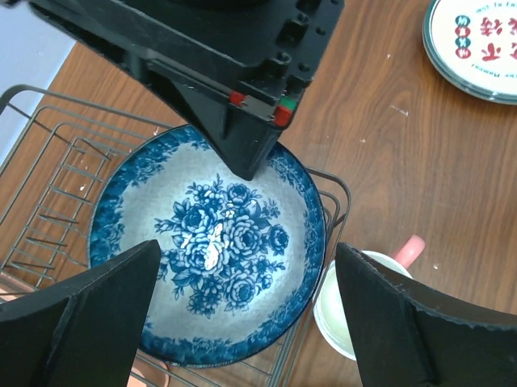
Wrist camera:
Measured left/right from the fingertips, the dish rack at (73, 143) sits 27.0 cm to the left.
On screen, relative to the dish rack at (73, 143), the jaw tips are lower.
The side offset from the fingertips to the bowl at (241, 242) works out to 0.5 cm to the left.
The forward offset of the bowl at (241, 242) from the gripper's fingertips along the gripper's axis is 2.6 cm.
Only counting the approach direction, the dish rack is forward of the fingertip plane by 28.5 cm.
